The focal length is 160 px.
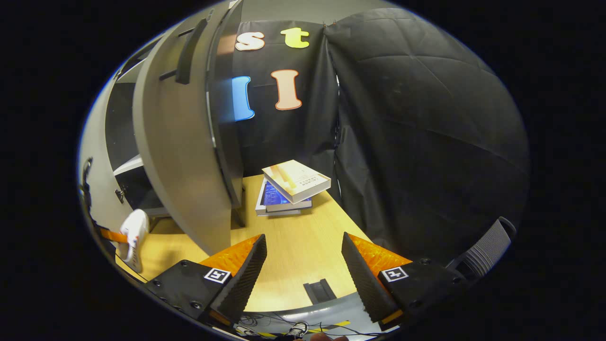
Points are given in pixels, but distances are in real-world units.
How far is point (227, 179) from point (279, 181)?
221mm

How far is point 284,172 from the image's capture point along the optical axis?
63.8cm

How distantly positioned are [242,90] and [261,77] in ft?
0.52

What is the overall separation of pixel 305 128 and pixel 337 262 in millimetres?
857

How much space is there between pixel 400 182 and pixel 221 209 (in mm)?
719

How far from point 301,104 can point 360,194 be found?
0.73 m

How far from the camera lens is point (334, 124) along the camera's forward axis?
3.053ft

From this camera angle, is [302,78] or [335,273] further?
[302,78]

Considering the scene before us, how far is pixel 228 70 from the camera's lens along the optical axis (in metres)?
0.38

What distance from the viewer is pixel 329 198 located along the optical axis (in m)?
0.60

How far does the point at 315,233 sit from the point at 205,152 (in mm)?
389

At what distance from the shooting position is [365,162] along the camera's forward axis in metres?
0.84

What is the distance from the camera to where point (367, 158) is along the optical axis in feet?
2.67

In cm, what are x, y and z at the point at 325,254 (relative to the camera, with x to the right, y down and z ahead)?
(5.9, 24.8, 35.8)

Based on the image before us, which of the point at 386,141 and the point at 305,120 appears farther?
the point at 305,120

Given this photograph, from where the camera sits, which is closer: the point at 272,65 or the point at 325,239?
the point at 325,239

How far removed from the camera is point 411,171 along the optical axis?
536 mm

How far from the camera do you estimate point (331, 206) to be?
553 millimetres

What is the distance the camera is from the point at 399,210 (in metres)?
0.64

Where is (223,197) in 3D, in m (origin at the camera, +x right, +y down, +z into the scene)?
(-0.198, 0.066, 0.333)

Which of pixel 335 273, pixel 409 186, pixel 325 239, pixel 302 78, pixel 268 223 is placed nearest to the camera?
pixel 335 273

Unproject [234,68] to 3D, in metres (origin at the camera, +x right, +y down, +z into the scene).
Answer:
(-0.383, -0.664, 0.575)

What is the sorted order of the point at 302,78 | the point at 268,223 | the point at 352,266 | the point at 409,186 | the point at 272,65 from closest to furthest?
the point at 352,266 → the point at 268,223 → the point at 409,186 → the point at 272,65 → the point at 302,78
